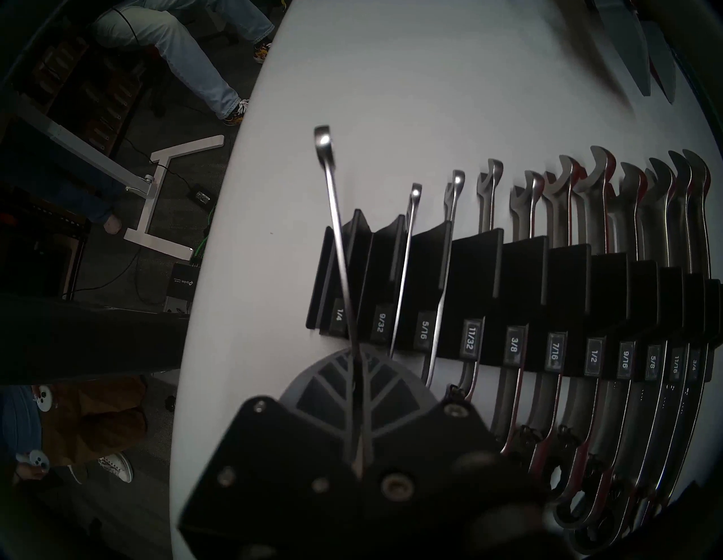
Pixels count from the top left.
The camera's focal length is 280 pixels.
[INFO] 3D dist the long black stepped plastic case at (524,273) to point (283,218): 0.125 m
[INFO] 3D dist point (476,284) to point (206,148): 1.543 m
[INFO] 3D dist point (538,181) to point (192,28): 2.503 m
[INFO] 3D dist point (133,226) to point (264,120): 1.532 m
